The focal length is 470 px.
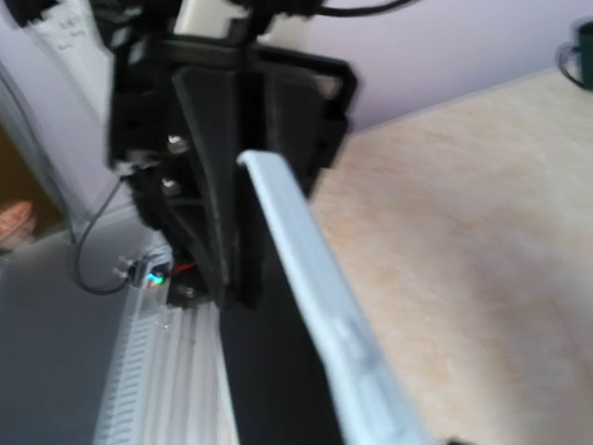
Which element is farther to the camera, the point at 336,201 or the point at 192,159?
the point at 336,201

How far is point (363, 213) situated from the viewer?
1.832ft

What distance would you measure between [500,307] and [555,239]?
99mm

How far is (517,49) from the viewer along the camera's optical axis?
2.258ft

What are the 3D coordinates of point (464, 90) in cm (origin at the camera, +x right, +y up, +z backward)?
(27.9, 21.4, -72.3)

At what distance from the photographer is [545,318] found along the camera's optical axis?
1.184ft

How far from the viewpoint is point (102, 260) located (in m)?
0.679

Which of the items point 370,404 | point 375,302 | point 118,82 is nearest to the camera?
point 370,404

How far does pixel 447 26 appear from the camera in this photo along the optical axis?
66.2 cm

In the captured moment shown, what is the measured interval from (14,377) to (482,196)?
60.8 cm

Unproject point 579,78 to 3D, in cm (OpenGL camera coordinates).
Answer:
(41.7, 20.9, -60.6)

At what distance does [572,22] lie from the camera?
667 millimetres

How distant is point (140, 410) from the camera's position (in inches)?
16.91

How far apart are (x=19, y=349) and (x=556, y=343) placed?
2.061ft

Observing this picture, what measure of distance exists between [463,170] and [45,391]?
0.562 meters

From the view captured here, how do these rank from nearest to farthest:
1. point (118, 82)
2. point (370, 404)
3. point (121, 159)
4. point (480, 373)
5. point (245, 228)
1. point (370, 404)
2. point (245, 228)
3. point (118, 82)
4. point (121, 159)
5. point (480, 373)

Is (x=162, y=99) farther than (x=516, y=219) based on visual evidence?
No

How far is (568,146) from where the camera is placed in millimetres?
521

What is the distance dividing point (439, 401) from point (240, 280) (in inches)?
10.62

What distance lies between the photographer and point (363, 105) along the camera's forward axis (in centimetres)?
72.1

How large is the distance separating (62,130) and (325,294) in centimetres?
74.6

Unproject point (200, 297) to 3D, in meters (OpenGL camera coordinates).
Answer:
(-0.103, -0.084, -0.525)

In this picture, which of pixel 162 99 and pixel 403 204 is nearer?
pixel 162 99
